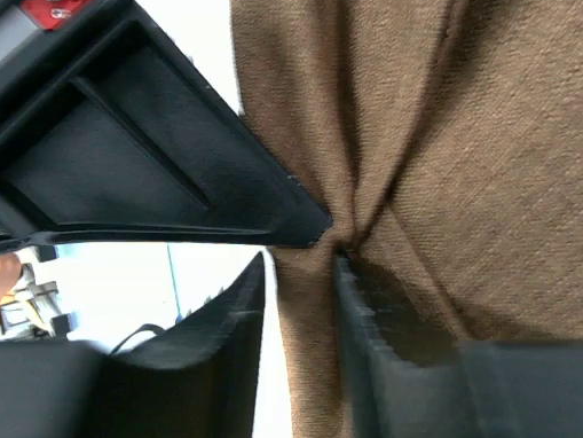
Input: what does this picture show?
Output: a close-up of brown fabric being pinched or held by black gripper parts over a bright white surface.
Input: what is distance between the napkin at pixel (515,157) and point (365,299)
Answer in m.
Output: 0.048 m
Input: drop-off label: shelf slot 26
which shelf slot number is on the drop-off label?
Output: 26
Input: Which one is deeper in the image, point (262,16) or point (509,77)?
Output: point (262,16)
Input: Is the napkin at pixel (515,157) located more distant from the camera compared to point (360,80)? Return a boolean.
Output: false
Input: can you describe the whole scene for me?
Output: a piece of brown woven cloth fills much of the right side, bunched into folds near the middle where a black pointed gripper part meets it. blurry dark fingers stick up from the bottom edge, and the surface behind is bright white. at the left edge there's a bit of someone's skin and some cluttered items in the background.
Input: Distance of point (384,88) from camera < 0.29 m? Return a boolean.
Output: true
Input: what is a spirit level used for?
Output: it's used to check whether a surface is perfectly horizontal or vertical.
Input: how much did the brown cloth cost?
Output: can't tell from the photo
